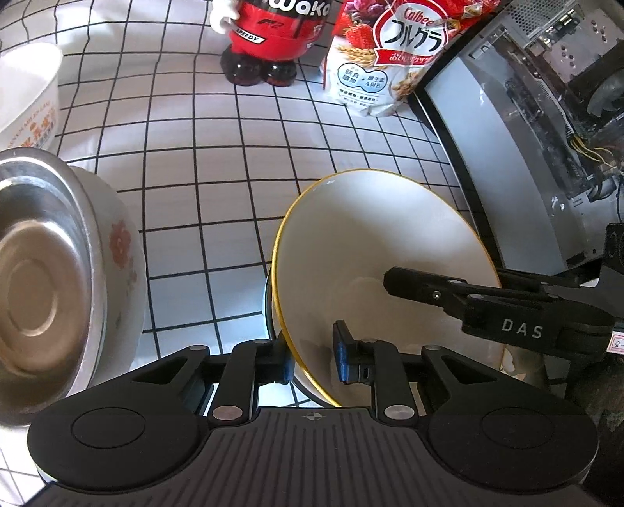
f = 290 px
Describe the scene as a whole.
A black gripper reaches over a white surface with a dark grid pattern, where a large white bowl with a yellow rim sits in the middle. More bowls are on the left, one of them metal. A red and white food bag and a red figure are at the top, and an open case with electronics inside is at the upper right.

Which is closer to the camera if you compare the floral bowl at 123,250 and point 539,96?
The floral bowl at 123,250

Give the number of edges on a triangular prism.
9 edges

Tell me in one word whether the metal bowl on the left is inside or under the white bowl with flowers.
Inside

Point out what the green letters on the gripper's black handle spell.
They're white, not green, and spell DAS.

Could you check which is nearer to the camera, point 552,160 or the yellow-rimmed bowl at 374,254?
The yellow-rimmed bowl at 374,254

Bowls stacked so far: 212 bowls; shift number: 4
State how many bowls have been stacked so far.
212 bowls

